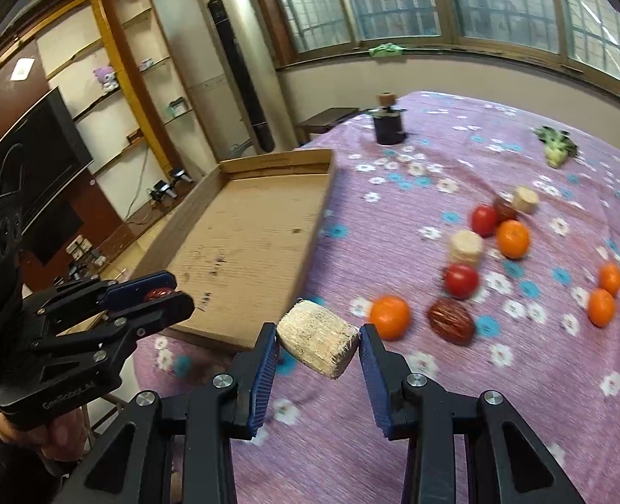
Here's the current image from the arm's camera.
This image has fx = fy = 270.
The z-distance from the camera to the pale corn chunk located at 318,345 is 0.10 m.
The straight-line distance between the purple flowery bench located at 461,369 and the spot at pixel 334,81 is 1.89 m.
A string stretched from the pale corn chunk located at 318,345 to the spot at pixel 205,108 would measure 2.26 m.
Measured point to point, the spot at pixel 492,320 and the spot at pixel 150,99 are 2.17 m apart.
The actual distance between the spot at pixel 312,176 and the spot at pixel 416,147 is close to 0.18 m.
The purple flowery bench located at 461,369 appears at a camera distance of 0.16 m.
